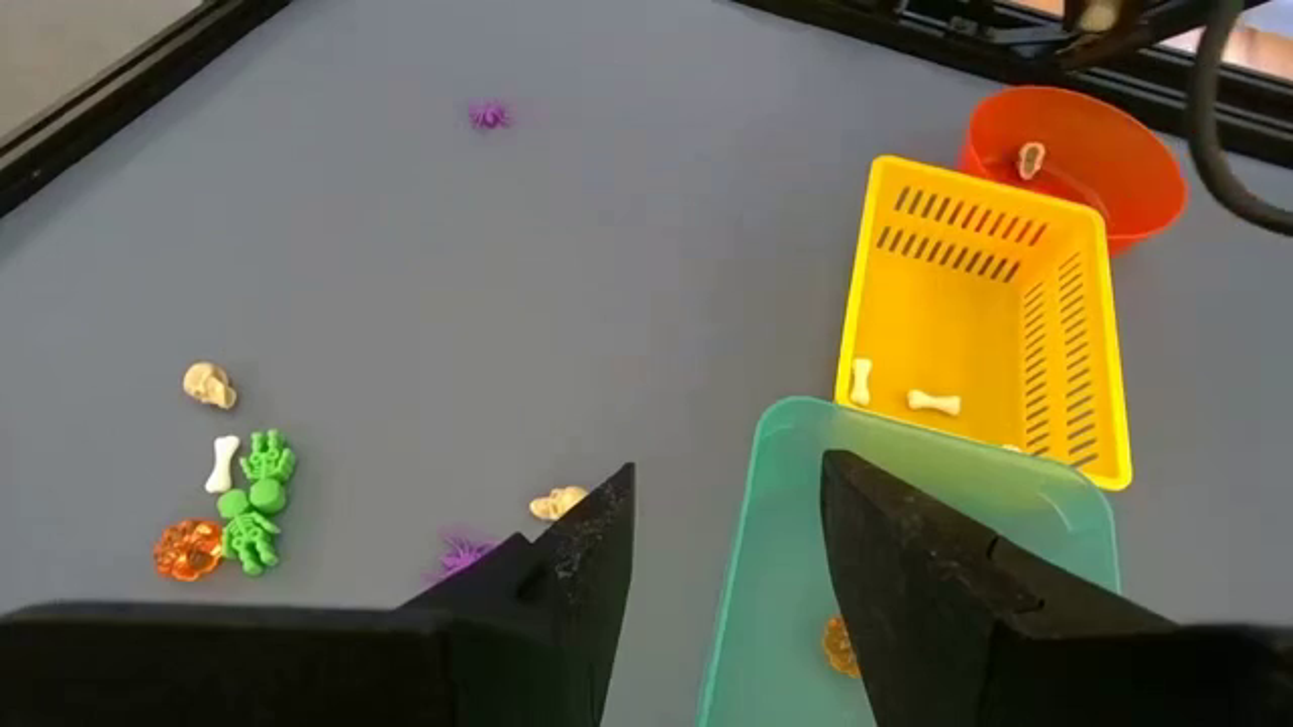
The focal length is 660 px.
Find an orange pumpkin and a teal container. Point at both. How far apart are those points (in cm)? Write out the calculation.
Orange pumpkin: pixel (186, 552), depth ≈ 24.8 cm
Teal container: pixel (774, 687), depth ≈ 24.7 cm
Difference across the image ≈ 23.1 cm
Depth difference = 24.8 - 24.7 = 0.1 cm
Straight-line distance = √(difference across the image² + depth difference²) = √(23.1² + 0.1²) = 23.1 cm
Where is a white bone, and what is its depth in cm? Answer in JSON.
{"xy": [227, 445], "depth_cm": 27.4}
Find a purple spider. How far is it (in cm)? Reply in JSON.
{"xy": [491, 118], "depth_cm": 39.7}
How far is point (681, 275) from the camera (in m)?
0.35
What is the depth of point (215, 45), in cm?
40.8
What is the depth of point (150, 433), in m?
0.28
